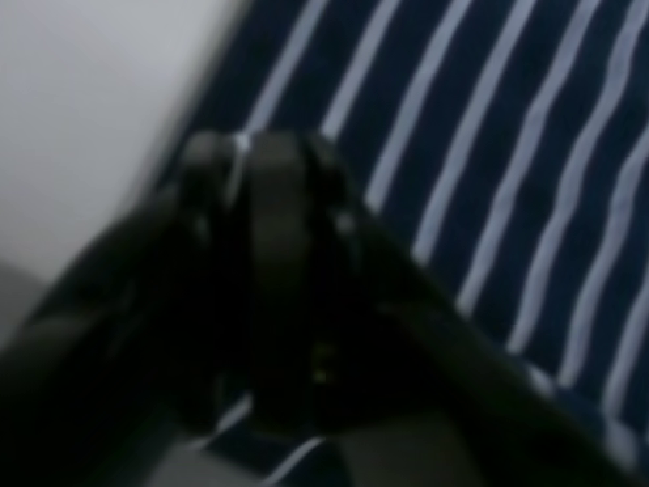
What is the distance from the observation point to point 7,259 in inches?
8.50

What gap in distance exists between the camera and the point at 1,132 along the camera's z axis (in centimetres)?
21.9

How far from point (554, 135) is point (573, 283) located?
59mm

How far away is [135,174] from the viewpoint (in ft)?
0.762

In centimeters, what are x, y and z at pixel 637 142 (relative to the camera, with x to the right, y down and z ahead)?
(12.8, -4.2, 30.6)

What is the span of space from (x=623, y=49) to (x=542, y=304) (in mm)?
116

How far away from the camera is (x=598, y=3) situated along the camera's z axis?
306 millimetres

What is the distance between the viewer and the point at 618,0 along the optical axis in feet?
1.017

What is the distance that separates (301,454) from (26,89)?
0.151 metres

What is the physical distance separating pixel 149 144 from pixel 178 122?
0.013m

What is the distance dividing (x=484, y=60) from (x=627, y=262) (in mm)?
100

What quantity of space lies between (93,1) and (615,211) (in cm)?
21.7

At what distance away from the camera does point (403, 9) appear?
0.273 m

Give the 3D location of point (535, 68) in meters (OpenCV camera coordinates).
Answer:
(0.083, -0.070, 0.291)

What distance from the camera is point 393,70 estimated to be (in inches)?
10.58

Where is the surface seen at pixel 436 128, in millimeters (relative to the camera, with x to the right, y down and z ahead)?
(41, -43, 272)

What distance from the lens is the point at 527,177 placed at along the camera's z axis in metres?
0.285

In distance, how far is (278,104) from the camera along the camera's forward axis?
9.91 inches
